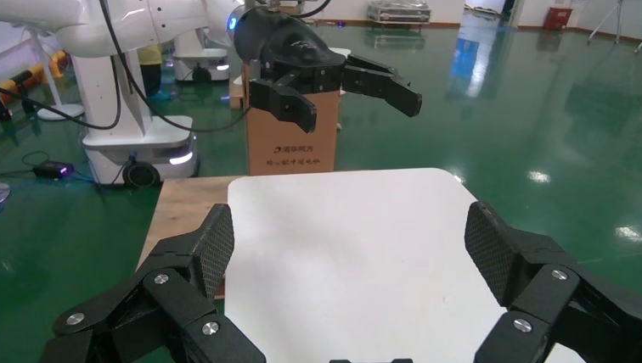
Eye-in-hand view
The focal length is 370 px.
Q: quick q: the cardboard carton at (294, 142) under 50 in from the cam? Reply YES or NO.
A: NO.
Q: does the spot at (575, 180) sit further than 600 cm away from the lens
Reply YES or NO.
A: NO.
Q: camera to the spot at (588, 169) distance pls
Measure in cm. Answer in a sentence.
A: Along the camera's viewing axis, the spot at (588, 169) is 260.2 cm out.
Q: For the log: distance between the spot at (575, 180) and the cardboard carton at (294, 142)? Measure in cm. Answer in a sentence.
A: From the spot at (575, 180) to the cardboard carton at (294, 142) it is 203.2 cm.
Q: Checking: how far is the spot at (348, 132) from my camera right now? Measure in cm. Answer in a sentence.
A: The spot at (348, 132) has a depth from the camera of 317.1 cm.
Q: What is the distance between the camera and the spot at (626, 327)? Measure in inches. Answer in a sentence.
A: The estimated depth of the spot at (626, 327) from the camera is 3.4 in.
